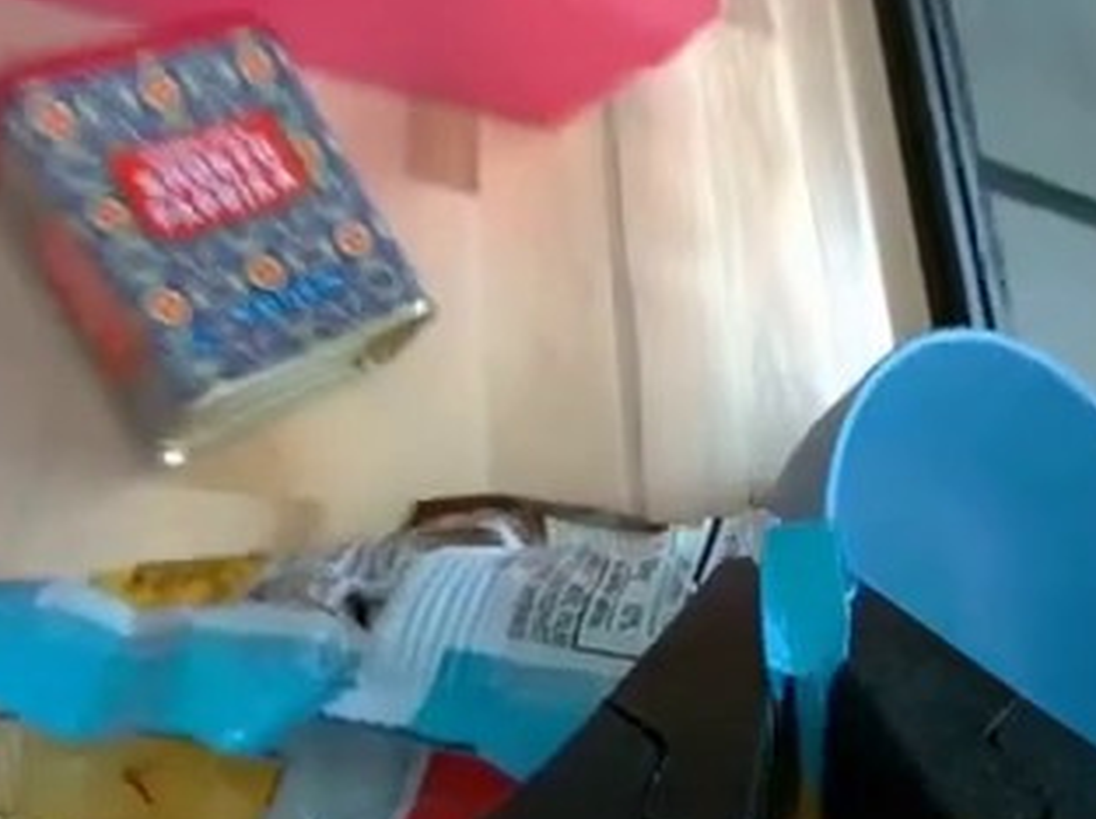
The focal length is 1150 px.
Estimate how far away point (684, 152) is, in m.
0.390
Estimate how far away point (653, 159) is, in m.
0.380
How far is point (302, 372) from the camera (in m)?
0.253
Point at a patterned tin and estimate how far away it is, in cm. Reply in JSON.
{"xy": [208, 232], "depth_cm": 23.9}
